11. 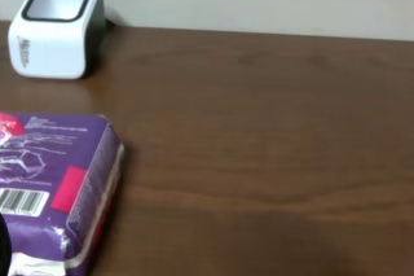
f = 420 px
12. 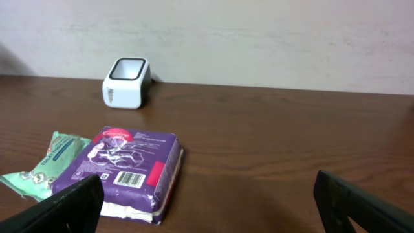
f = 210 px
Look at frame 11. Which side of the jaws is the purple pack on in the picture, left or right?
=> Left.
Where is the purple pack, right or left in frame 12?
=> Left.
